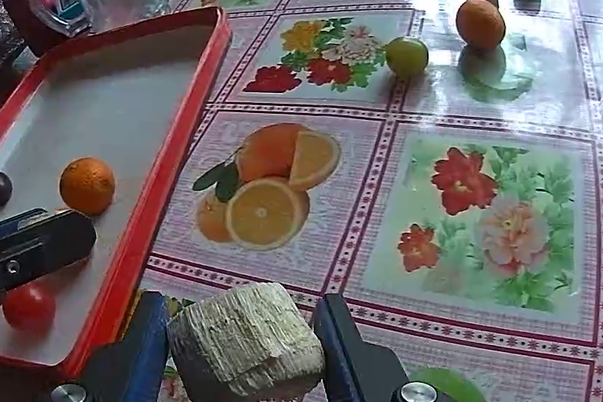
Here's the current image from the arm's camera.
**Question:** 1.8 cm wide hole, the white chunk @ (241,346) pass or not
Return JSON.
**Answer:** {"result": false}

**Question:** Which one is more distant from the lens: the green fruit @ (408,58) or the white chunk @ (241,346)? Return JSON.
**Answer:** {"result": "green fruit"}

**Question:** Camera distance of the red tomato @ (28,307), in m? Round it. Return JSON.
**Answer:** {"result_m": 0.23}

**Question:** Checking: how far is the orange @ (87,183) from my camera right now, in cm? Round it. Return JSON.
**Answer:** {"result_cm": 28}

